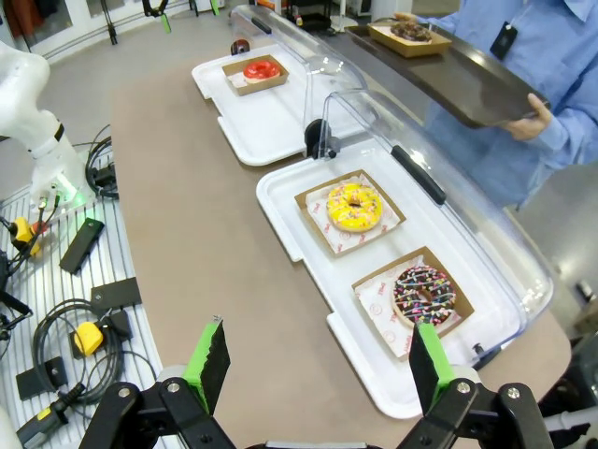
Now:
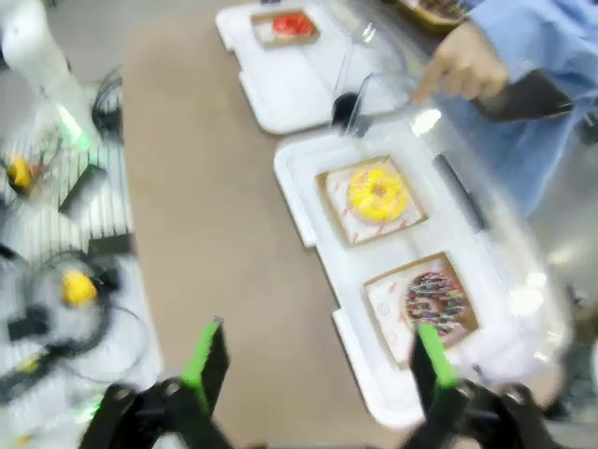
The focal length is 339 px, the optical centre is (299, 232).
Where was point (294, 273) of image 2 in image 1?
[286, 287]
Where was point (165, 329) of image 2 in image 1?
[169, 354]
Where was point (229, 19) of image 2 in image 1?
[204, 72]
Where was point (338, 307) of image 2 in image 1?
[331, 311]
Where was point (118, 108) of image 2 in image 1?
[109, 164]
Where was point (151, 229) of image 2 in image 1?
[149, 264]
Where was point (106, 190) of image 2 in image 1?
[105, 241]
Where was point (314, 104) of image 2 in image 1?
[289, 136]
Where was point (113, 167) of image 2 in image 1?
[110, 220]
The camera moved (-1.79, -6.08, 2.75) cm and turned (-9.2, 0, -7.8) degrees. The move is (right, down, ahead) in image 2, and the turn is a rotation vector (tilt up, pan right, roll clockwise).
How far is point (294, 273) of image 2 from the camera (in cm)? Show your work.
In image 1: (286, 287)
Lens distortion: small
With the camera's turn undone = (286, 287) rotated by (9.2, 0, 7.8) degrees = (283, 230)
Shift in y = 230 - 273 = -43 px
Pixels from centre = 230 - 232 = -2 px
Depth = (focal length · move down - pixels from centre · move ahead) / shift = (339 · (-6.08) - (-2) · 2.75) / (-43) = (-2061.12 - (-5.5)) / (-43) = -2055.62 / (-43) = 47.8 cm
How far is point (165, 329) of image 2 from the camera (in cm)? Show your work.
In image 1: (169, 354)
Lens distortion: too large to triangulate
Depth by eye ≈ 43.8 cm
